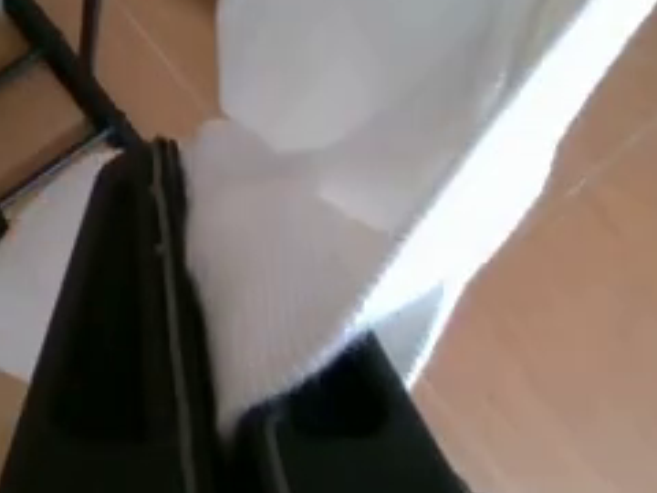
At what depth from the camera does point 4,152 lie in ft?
4.033

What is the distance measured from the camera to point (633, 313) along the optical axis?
147.6cm

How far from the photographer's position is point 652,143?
1.572 m

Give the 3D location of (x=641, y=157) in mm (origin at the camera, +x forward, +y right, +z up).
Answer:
(1560, 478, 144)

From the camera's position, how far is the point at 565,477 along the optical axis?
1376mm

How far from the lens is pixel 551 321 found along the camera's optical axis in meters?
1.437

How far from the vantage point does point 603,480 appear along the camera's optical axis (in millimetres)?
1391

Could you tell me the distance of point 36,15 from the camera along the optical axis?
49.70 inches

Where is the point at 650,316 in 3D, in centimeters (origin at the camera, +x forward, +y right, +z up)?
(148.2, 46.2, -10.1)

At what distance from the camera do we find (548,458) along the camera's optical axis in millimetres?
1378

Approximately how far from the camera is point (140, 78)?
4.334 feet
